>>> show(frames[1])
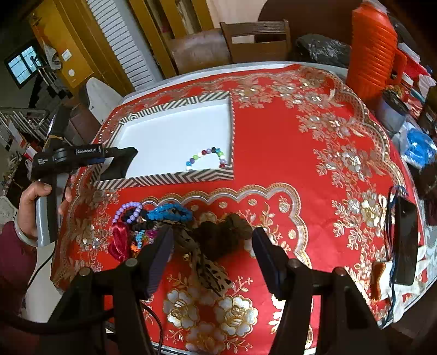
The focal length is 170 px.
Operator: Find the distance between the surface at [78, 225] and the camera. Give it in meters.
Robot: About 0.307 metres.
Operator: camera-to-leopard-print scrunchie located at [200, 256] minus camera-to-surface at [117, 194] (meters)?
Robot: About -0.119 metres.
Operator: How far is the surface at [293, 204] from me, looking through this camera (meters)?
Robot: About 0.223 metres.
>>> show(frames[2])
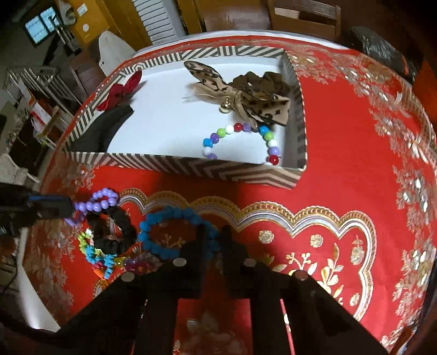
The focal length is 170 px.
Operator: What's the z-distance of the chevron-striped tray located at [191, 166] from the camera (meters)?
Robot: About 0.133 metres.
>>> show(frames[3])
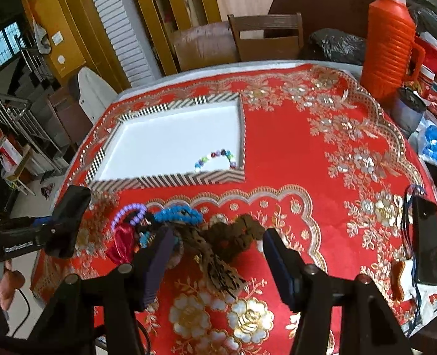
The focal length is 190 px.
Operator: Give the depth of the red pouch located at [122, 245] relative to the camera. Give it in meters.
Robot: About 0.236 metres.
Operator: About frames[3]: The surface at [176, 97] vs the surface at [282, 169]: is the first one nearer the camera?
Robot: No.
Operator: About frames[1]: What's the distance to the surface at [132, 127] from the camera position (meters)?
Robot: About 0.432 metres.
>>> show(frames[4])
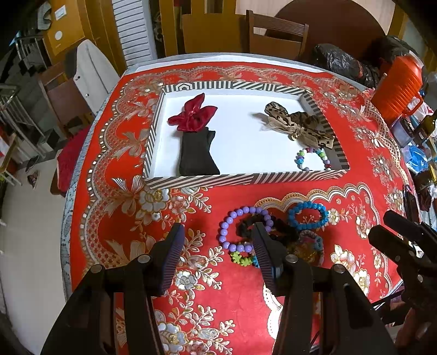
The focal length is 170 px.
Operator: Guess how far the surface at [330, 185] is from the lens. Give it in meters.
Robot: About 0.249 metres.
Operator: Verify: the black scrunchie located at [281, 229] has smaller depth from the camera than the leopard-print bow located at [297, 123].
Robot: Yes.
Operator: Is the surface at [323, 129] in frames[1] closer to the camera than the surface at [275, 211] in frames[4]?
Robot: No.
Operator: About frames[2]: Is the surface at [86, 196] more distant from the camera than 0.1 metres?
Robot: Yes.
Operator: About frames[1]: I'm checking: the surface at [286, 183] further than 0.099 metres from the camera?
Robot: Yes.
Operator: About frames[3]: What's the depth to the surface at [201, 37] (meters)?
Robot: About 0.849 metres.
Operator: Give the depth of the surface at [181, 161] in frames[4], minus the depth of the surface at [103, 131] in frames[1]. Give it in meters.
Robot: -0.281 metres.
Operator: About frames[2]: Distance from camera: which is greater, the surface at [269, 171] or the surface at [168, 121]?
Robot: The surface at [168, 121].
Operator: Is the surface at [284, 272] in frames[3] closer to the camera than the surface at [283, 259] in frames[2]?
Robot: Yes.
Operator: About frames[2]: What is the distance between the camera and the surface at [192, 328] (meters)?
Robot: About 0.101 metres.
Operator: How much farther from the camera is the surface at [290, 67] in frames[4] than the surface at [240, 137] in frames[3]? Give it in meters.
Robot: 0.090 metres.
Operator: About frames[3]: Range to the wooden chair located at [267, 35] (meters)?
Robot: About 0.815 metres.
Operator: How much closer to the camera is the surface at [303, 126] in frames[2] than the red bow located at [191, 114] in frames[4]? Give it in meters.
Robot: 0.143 metres.
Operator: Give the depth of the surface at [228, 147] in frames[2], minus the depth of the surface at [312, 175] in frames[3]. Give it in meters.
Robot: -0.127 metres.
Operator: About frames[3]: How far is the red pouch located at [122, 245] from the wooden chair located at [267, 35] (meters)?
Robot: About 1.125 metres.
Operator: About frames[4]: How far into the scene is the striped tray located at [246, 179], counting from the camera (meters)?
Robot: About 0.223 metres.
